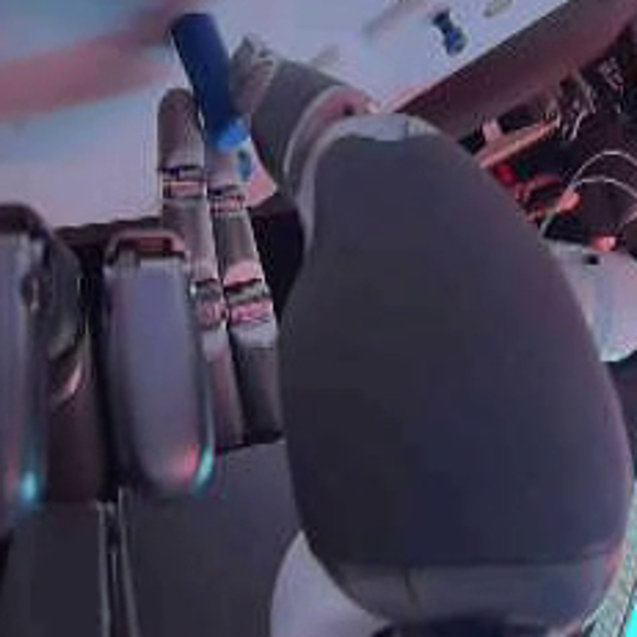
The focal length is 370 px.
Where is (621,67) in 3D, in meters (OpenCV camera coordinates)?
(0.599, -0.352, 0.503)

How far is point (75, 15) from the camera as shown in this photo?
0.281 ft

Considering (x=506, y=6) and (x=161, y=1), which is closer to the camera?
(x=161, y=1)

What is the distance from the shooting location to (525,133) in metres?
1.429

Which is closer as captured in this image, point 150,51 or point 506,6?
point 150,51

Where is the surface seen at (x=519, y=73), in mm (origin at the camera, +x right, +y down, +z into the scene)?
(268, -243, 394)

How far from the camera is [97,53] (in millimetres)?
106

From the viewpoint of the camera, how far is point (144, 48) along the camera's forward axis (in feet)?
0.383

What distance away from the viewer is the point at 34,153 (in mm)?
136

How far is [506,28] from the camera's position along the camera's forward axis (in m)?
0.240

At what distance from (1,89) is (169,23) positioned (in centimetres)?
6.8

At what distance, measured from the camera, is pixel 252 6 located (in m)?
0.123

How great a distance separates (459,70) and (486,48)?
0.112 feet

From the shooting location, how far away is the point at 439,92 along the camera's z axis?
334 millimetres

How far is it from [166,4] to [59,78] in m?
0.049

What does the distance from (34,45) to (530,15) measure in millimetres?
337

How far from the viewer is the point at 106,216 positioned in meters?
0.253

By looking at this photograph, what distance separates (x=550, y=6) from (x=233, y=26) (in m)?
0.281

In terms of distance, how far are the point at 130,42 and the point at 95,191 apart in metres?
0.124

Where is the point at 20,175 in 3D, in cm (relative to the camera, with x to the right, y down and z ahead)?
(-15.1, -5.0, 14.4)
